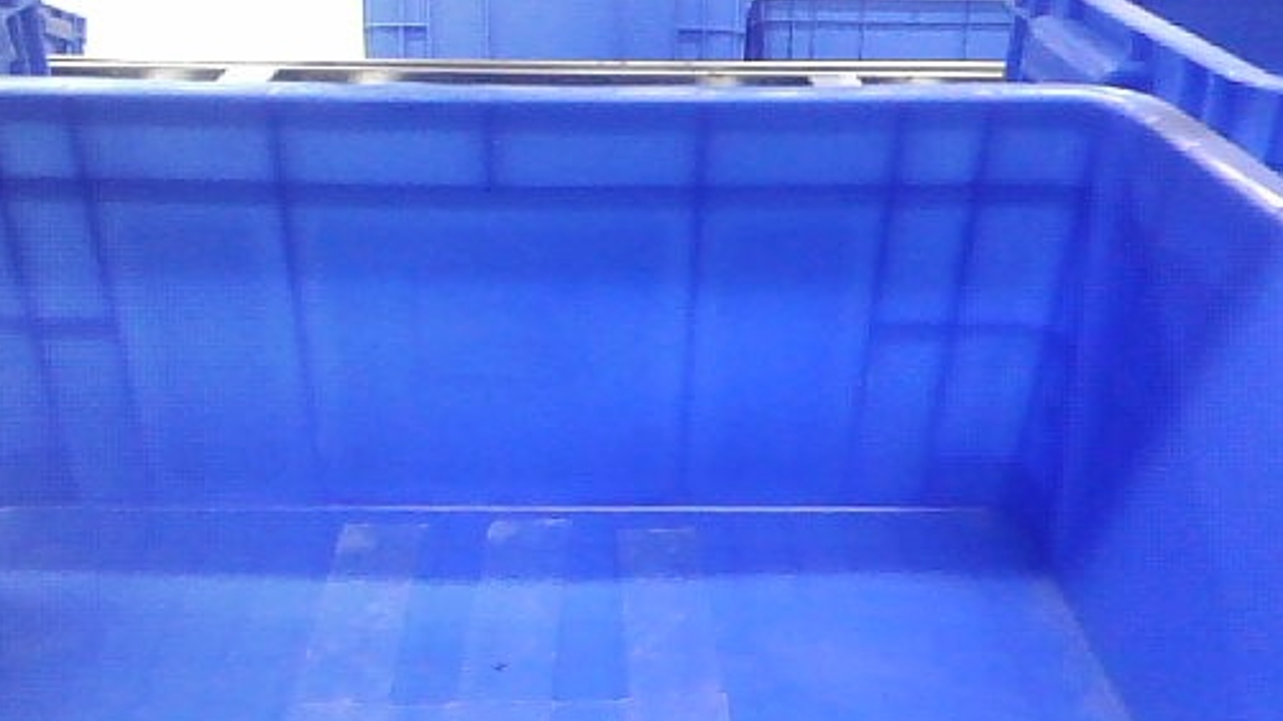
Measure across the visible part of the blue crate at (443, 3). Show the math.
Real size ≈ 43.3 cm
Edge pixels: (363, 2), (746, 6)
Size in pixels = √((746 − 363)² + (6 − 2)²) = 383 px
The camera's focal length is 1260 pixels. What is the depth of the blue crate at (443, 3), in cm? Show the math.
Depth = focal length × real size ÷ size in pixels = 1260 × 43.3 ÷ 383 = 142.4 cm
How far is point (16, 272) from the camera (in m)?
0.435
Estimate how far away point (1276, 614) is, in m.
0.313
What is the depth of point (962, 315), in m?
0.448
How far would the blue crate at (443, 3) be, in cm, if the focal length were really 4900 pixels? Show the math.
Depth = focal length × real size ÷ size in pixels = 4900 × 43.3 ÷ 383 = 554.0 cm
